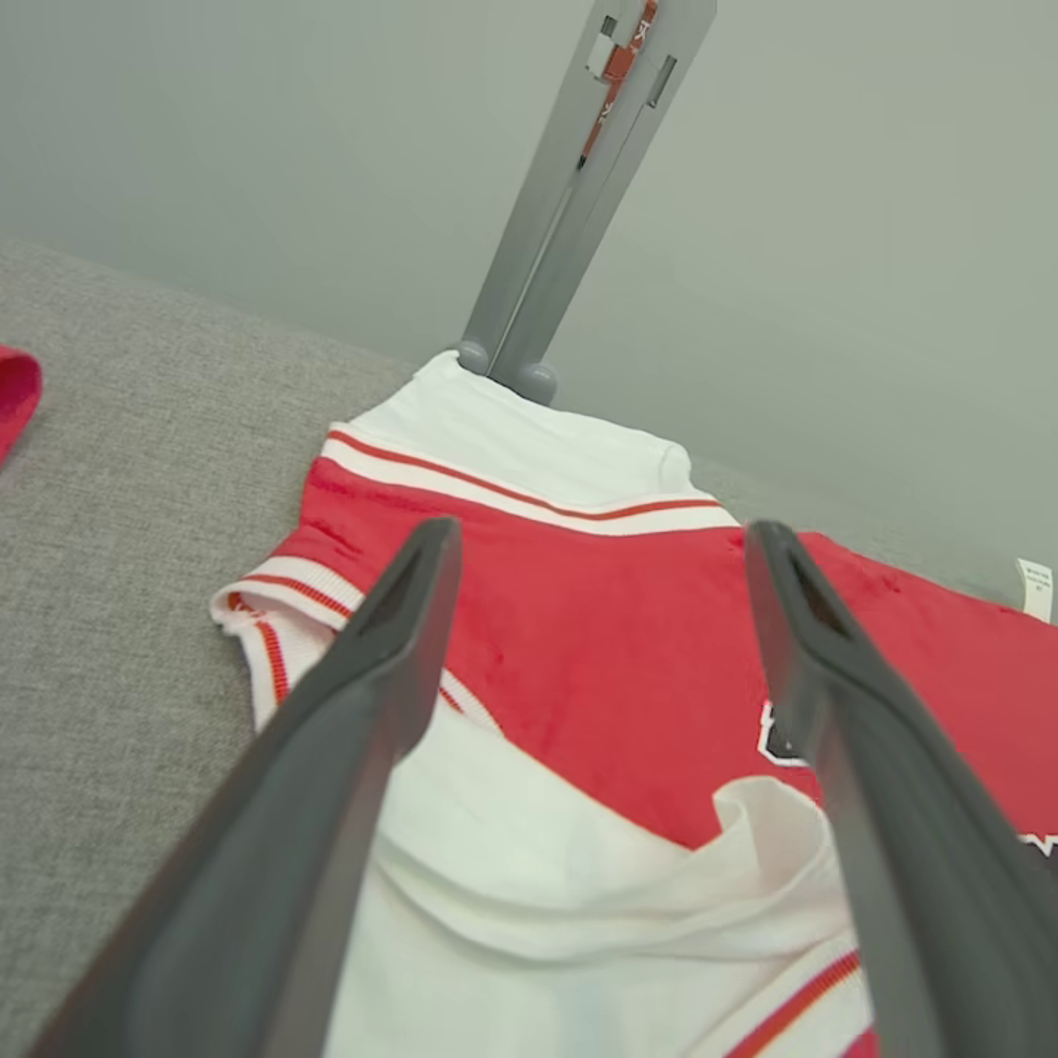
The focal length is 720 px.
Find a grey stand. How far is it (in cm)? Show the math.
Location: (563, 203)
Opposite edges: (532, 161), (620, 199)
Apparent size = √((620 − 532)² + (199 − 161)²) = 96 px
Real size ≈ 7.2 cm
Distance = focal length × real size / apparent size = 720 × 7.2 / 96 = 54.0 cm
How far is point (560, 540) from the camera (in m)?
0.231
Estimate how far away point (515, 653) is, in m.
0.190
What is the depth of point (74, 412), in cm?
19.4
